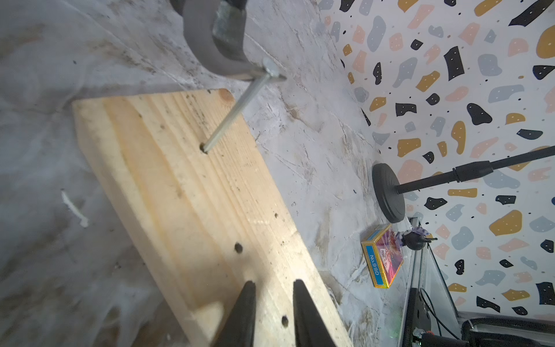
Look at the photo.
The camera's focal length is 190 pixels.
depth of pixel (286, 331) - 10.7 centimeters
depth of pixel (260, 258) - 10.9 centimeters
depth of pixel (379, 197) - 35.9 centimeters
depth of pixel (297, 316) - 7.7 centimeters
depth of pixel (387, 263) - 27.5 centimeters
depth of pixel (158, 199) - 8.3 centimeters
